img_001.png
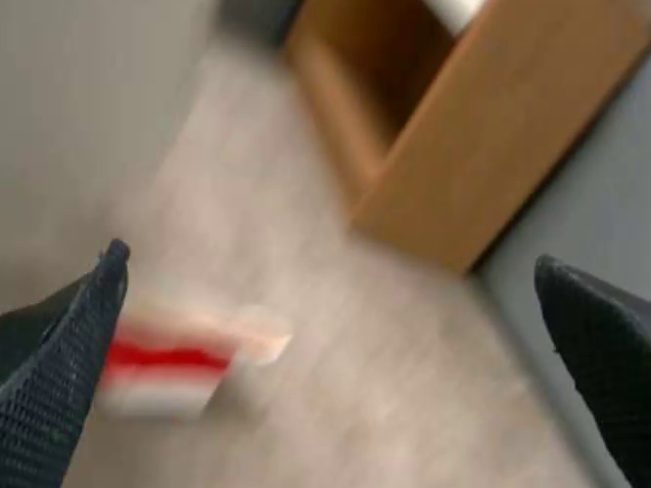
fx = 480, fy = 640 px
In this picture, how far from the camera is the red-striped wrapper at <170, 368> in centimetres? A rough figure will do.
Maybe 31cm.

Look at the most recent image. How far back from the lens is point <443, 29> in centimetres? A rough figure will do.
102cm.

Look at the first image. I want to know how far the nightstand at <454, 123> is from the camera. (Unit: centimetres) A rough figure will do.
68cm, roughly.

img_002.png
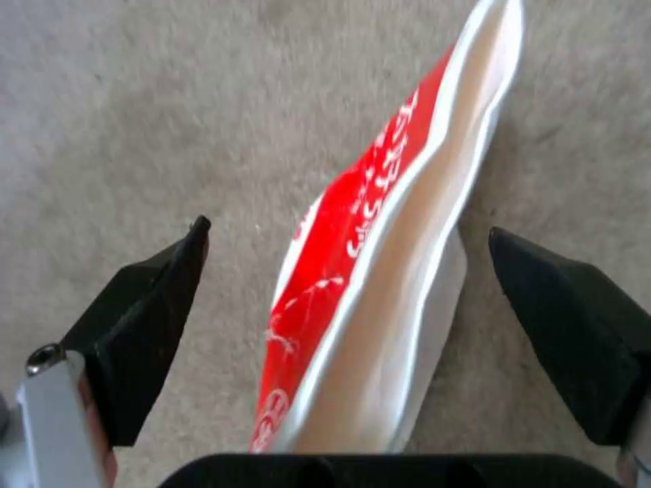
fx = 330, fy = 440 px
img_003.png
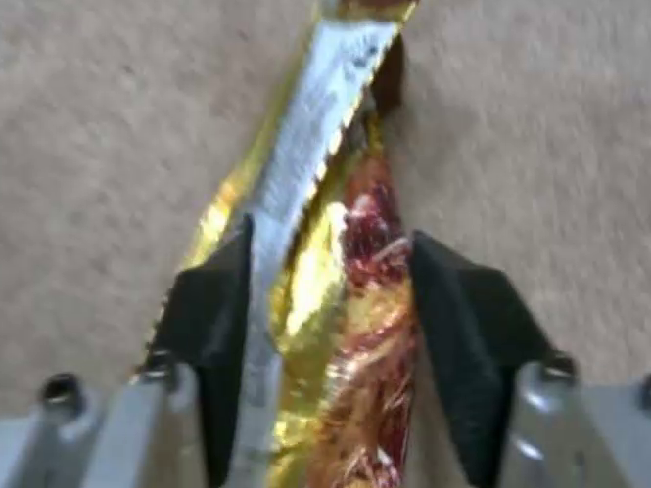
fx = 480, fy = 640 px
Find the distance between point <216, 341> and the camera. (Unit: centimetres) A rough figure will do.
The depth is 9cm.

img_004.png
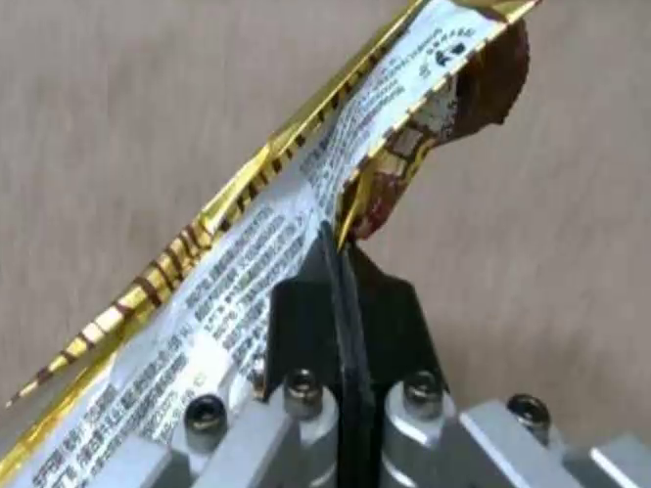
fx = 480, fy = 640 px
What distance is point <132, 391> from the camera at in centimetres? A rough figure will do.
Its depth is about 13cm.

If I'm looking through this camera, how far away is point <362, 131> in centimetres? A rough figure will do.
Estimated at 14cm.

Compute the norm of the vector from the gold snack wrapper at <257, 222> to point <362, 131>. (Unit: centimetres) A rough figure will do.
Approximately 4cm.

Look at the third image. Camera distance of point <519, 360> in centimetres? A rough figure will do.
Maybe 9cm.

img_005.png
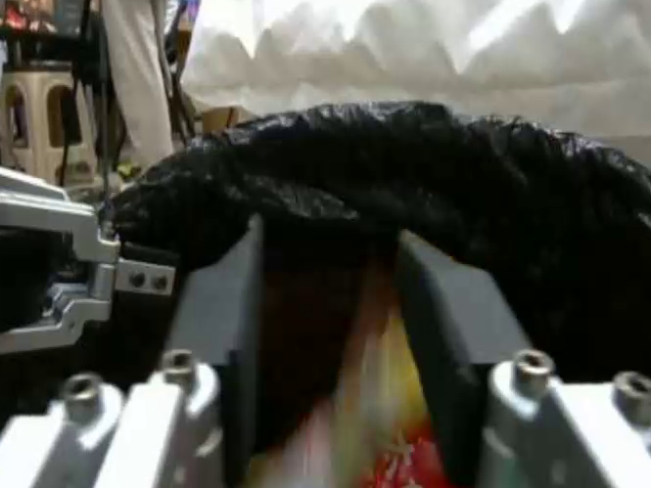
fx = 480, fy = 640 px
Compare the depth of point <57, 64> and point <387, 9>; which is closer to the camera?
Point <387, 9>, by the look of it.

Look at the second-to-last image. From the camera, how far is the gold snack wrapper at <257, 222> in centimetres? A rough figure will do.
15cm or so.

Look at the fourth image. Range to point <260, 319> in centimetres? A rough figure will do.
14cm, roughly.

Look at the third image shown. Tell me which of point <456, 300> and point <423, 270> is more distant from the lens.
Point <423, 270> is further.

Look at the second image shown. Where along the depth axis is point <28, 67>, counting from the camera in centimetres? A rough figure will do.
The camera is 25cm from point <28, 67>.

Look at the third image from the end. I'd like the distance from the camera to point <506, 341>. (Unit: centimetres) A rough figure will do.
Around 9cm.

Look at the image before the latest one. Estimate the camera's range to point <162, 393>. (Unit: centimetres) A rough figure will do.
Roughly 13cm.

